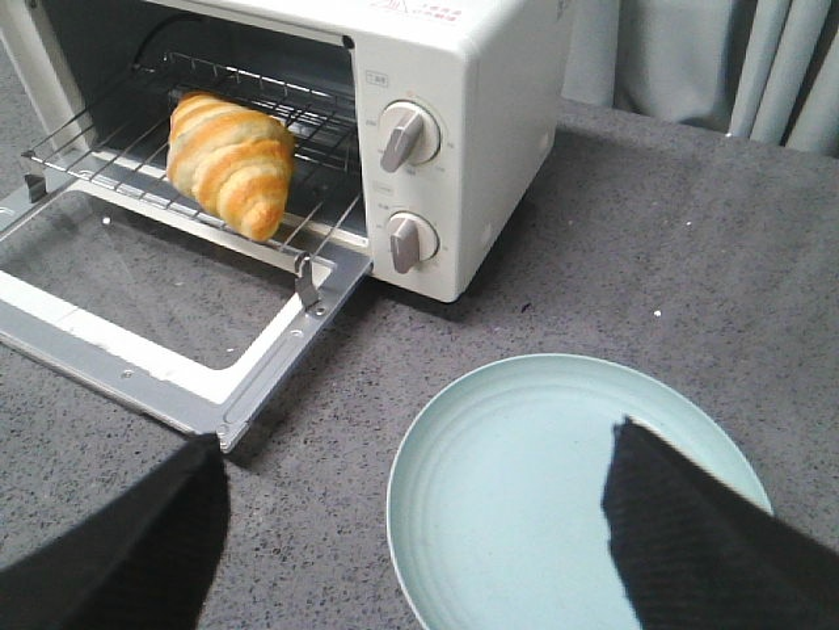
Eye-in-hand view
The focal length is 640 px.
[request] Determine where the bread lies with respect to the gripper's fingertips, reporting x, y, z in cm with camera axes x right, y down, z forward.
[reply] (-11.9, -11.8, 27.9)
